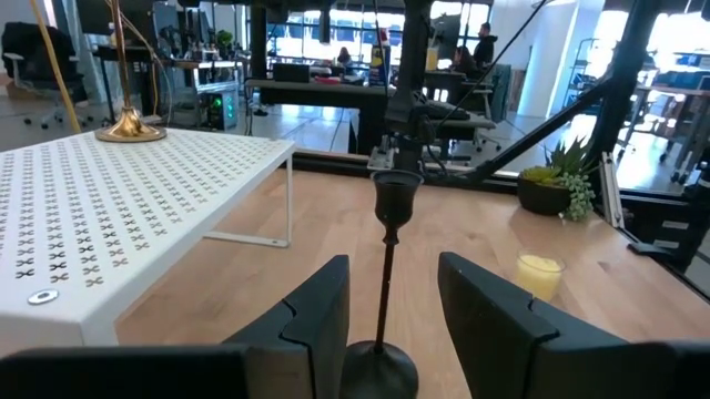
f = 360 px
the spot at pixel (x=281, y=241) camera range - 47.5 cm.
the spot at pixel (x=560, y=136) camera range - 70.2 cm.
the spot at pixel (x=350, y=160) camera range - 78.7 cm.
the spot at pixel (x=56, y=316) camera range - 13.5 cm.
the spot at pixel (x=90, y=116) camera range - 337.6 cm.
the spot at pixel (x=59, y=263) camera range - 16.6 cm.
